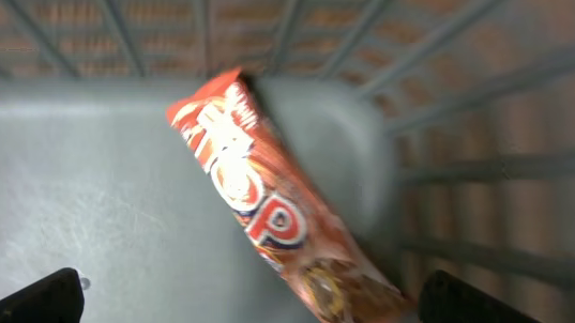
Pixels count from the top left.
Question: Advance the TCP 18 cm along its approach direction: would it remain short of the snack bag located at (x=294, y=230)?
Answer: no

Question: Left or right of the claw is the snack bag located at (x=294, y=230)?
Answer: right

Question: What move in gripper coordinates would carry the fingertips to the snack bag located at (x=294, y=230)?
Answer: 2.6 cm to the right; 4.4 cm down; 8.8 cm forward

